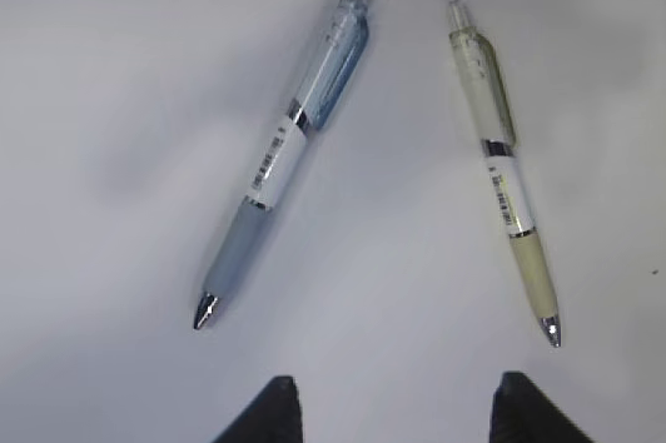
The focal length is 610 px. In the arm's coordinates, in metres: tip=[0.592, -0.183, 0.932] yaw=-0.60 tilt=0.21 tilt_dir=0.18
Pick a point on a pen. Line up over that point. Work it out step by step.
Pen: at (341, 45)
Going straight down, the gripper lands at: (336, 234)
Offset right in the image ≈ 0.004 m
Offset up in the image ≈ 0.072 m
Image right, in the arm's axes = (cos(yaw), sin(yaw)) = (cos(-0.60), sin(-0.60)) = (0.825, -0.565)
Image up, in the arm's axes = (-sin(yaw), cos(yaw)) = (0.565, 0.825)
Move = offset right × image right + offset up × image up = 0.004 × (0.825, -0.565) + 0.072 × (0.565, 0.825) = (0.044, 0.057) m
Goal = tip + move = (0.592, -0.183) + (0.044, 0.057) = (0.636, -0.126) m
Distance to move = √(0.044² + 0.057²) = 0.072 m
Lined up to begin with (within 0.02 m)? 0.072 ≥ 0.02, so no
